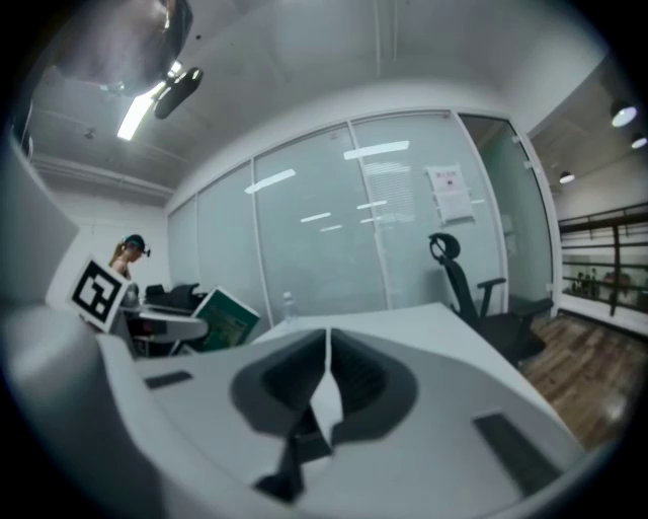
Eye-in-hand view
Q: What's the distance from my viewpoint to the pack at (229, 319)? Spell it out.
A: nineteen centimetres
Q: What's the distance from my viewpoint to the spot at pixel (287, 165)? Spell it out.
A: one hundred thirty-three centimetres
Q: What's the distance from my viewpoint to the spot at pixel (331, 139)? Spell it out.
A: one hundred twenty-two centimetres
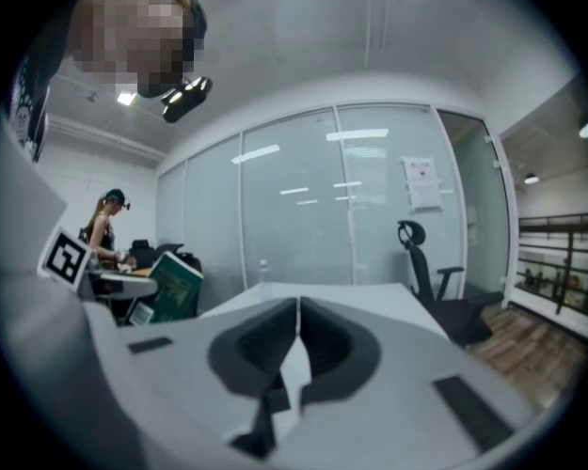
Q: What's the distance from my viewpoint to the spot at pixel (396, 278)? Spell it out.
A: one hundred centimetres
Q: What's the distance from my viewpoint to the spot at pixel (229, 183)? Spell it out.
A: one hundred forty-nine centimetres
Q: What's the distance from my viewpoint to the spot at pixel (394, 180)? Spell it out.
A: ninety-eight centimetres
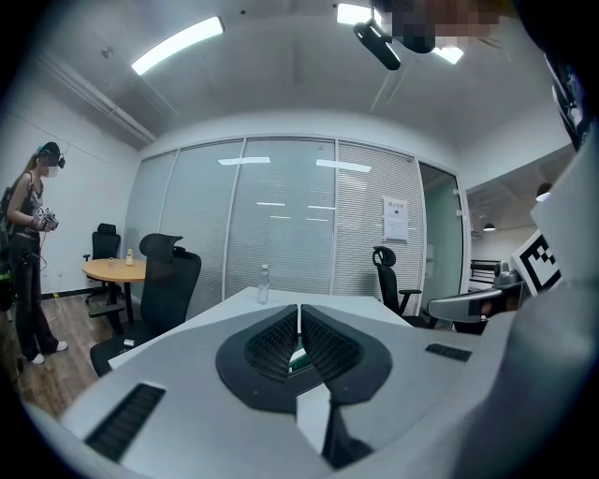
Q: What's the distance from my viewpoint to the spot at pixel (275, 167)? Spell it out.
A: one hundred forty-two centimetres
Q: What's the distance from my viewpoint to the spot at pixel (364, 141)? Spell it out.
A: one hundred forty centimetres
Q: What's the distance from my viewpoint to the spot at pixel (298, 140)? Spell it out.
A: one hundred forty-five centimetres
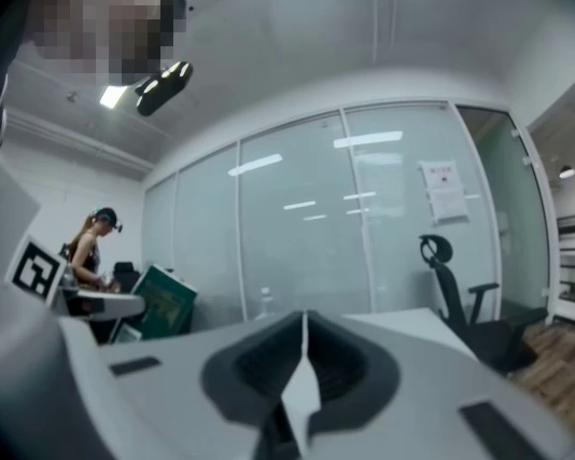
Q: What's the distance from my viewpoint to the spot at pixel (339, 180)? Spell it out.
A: one hundred nineteen centimetres
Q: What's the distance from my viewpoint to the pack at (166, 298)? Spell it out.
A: twenty centimetres
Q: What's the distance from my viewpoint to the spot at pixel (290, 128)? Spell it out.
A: one hundred forty-two centimetres
